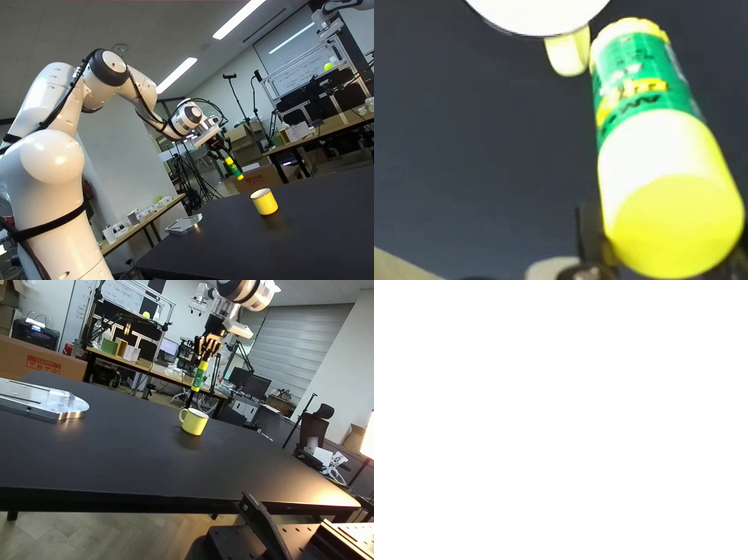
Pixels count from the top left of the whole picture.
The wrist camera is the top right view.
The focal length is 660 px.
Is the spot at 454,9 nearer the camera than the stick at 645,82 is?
Nope.
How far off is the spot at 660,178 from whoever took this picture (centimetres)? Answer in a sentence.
The distance between the lens and the spot at 660,178 is 14.0cm.
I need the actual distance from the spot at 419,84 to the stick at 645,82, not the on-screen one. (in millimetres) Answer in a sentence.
The vector from the spot at 419,84 to the stick at 645,82 has a length of 304mm.
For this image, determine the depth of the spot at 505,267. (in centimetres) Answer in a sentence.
The range from the camera to the spot at 505,267 is 52.0cm.
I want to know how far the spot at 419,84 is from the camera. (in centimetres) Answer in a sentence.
The spot at 419,84 is at a depth of 45.9cm.
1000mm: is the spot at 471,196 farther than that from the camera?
Nope.
